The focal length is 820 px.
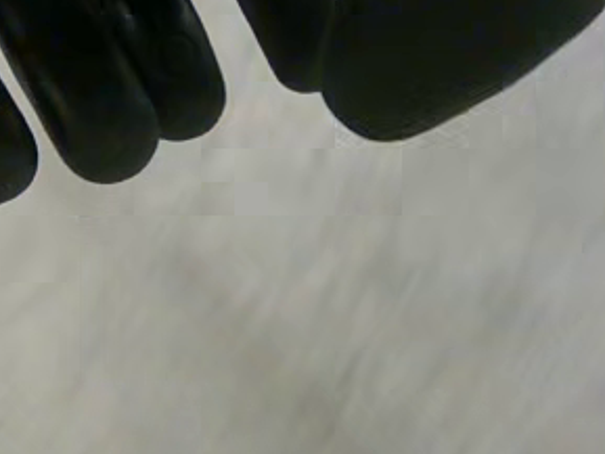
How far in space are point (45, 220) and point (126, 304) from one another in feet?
0.299

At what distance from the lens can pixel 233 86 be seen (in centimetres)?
68.8

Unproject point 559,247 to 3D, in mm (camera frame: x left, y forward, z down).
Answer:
(-203, 683, 16)

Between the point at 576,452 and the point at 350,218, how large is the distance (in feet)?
0.762

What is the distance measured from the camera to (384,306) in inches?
24.92

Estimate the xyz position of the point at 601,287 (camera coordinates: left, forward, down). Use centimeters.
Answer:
(-23.1, 67.5, 4.7)

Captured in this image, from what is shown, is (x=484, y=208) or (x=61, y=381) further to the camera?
(x=484, y=208)

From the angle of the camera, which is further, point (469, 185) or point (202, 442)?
point (469, 185)

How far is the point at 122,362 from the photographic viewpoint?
0.576m

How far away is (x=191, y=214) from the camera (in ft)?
2.076

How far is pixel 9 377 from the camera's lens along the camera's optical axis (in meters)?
0.555

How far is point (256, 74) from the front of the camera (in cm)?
69.7

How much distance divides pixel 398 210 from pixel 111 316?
24.2 cm

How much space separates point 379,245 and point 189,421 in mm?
201

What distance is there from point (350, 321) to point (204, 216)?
136mm

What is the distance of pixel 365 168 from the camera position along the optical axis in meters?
0.679

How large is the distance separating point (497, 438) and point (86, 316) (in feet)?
1.000

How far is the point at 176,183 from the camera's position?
64.1 cm

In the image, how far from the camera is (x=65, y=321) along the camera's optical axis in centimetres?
57.9

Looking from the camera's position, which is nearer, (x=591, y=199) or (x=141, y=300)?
(x=141, y=300)

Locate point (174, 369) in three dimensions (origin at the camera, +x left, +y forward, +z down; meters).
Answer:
(0.091, 0.582, 0.101)
